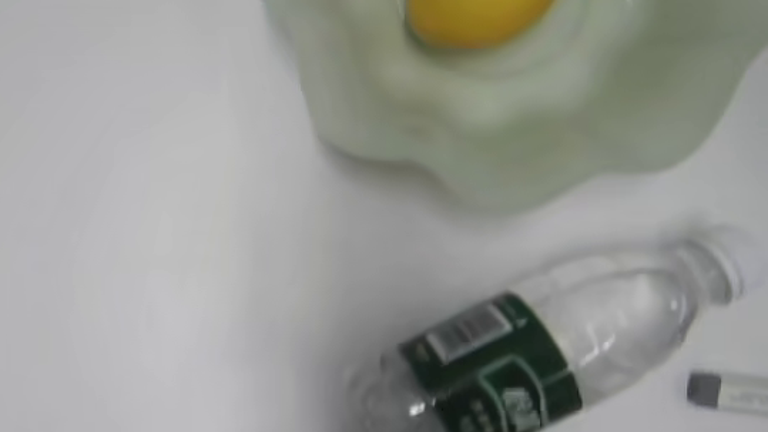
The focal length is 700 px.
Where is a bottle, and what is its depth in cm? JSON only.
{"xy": [563, 341], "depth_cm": 27.3}
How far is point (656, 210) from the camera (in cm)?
32.4
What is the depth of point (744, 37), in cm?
27.0
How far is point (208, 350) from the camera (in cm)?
32.7
